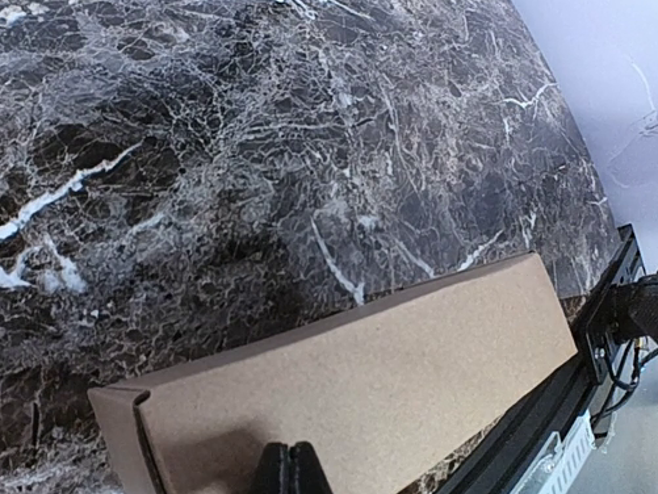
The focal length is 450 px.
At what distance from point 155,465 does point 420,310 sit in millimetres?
89

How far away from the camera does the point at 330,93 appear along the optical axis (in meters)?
0.269

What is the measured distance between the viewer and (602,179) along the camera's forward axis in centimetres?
60.1

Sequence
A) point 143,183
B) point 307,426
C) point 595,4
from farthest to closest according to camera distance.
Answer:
point 595,4 > point 143,183 > point 307,426

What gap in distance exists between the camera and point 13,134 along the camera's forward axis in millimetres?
155

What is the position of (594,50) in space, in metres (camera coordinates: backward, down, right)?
(-0.535, -0.274, 0.393)

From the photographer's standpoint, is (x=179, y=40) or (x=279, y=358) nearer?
(x=279, y=358)

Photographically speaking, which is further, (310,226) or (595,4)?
(595,4)

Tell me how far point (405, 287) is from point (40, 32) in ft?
0.802

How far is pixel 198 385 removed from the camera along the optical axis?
0.309ft

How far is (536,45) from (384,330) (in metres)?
0.574

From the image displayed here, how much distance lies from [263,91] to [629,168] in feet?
1.940

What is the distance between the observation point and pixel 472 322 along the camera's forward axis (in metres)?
0.150

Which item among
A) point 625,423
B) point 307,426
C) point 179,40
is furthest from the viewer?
point 625,423

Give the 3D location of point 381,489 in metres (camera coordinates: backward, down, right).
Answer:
(-0.113, 0.067, 0.016)

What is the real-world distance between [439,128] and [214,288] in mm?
219

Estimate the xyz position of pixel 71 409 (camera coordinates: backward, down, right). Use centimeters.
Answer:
(-14.8, 6.5, -9.9)

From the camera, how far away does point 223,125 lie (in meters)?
0.219

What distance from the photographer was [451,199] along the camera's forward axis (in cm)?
31.4

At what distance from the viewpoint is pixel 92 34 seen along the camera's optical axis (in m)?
0.185

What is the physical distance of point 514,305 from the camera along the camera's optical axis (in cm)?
16.7

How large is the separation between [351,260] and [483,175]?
0.168 meters

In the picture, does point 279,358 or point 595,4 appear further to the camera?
point 595,4
